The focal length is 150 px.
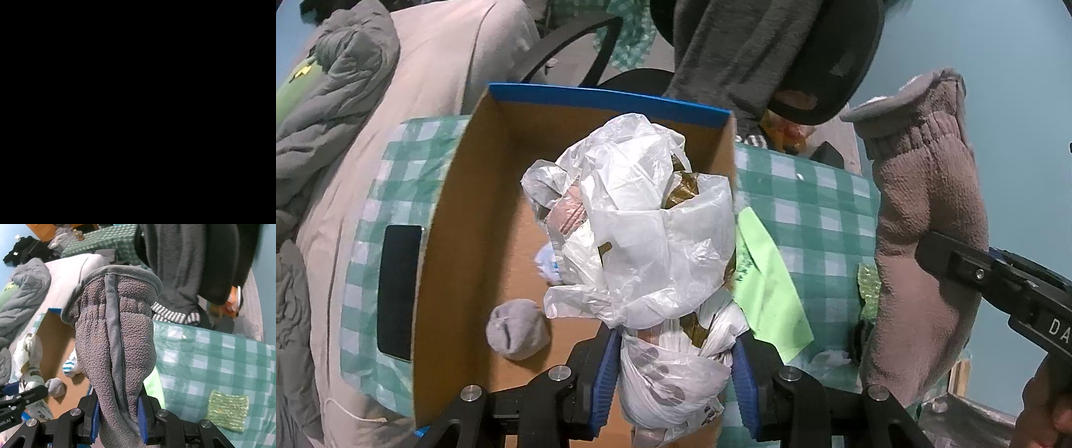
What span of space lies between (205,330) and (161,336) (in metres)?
0.112

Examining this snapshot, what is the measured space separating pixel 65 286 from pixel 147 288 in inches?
42.47

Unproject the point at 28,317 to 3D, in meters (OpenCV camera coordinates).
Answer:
(-0.875, -0.175, 0.931)

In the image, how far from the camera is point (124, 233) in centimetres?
126.2

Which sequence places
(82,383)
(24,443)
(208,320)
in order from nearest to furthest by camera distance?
(24,443) < (82,383) < (208,320)

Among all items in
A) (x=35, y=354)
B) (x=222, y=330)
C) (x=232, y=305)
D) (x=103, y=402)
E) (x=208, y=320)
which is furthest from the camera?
(x=232, y=305)

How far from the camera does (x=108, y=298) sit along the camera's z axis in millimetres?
93

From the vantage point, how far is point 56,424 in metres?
0.056

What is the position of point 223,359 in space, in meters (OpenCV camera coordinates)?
(0.199, 0.047, 0.294)

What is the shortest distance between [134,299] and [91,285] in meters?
0.032

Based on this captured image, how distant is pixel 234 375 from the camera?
0.271 meters

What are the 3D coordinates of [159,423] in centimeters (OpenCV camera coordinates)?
(1.3, 4.7, 6.9)

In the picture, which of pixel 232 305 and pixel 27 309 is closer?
pixel 232 305

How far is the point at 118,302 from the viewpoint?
0.096m

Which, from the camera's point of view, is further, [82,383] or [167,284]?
[167,284]

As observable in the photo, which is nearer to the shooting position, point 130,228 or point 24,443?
point 24,443

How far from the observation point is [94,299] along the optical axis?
95 millimetres

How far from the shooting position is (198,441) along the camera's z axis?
57 mm

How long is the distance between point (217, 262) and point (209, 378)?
0.352 metres

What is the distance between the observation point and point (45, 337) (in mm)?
358

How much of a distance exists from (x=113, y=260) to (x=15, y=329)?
45.32 inches

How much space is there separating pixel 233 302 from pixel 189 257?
1.507ft

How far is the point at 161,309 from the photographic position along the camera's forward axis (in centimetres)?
62.8
